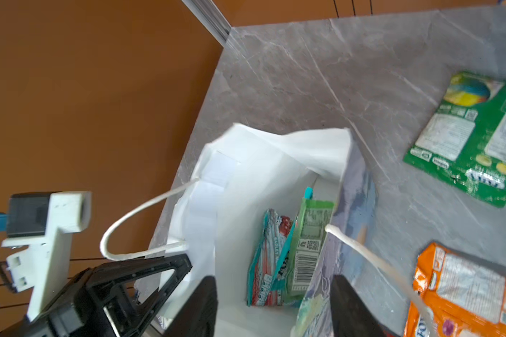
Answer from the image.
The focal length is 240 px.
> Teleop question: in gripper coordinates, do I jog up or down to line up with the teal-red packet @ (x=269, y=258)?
Down.
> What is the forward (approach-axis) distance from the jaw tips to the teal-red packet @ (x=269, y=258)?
17.7 centimetres.
